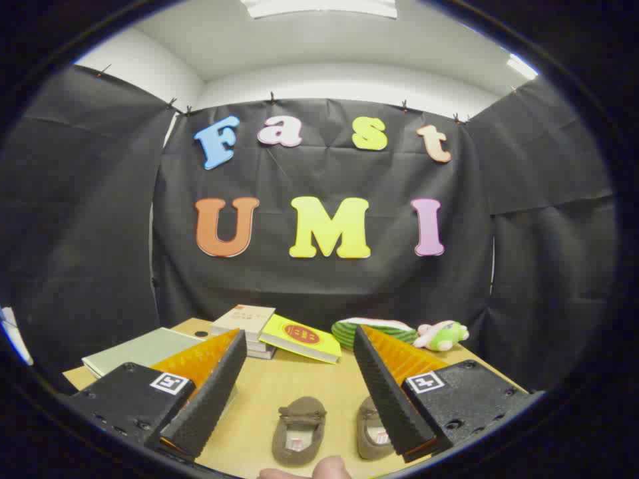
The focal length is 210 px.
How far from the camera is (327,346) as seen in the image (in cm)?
60.5

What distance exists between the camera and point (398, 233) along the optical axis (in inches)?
36.36

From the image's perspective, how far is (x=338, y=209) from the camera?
935 millimetres

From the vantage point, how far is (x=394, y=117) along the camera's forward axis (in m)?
0.979

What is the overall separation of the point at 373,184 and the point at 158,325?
1.391 m

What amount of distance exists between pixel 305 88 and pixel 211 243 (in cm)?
121.3

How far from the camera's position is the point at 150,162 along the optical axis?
774 millimetres

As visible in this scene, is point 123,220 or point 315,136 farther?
point 315,136

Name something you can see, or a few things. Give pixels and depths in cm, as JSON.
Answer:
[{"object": "yellow book", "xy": [299, 338], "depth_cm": 60.4}, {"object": "flat pale green case", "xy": [143, 350], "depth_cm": 30.2}, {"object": "green striped plush", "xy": [348, 334], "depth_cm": 65.8}, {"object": "green-and-pink plush toy", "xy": [442, 334], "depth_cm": 58.1}, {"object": "wooden table", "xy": [293, 382], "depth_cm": 45.4}]

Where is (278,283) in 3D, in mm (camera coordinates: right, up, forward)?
(-173, -218, 891)

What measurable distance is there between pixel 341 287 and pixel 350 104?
1.117 metres

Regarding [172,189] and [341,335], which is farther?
[172,189]

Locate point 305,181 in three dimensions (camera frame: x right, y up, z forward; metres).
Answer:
(-0.058, 0.304, 0.943)

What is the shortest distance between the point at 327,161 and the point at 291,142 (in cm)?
21.5

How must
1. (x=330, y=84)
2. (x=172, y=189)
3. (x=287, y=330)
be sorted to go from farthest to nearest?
(x=330, y=84) > (x=172, y=189) > (x=287, y=330)

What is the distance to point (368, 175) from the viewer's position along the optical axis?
95.0 cm

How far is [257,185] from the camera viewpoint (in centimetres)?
93.5

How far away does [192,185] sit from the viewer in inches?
36.21
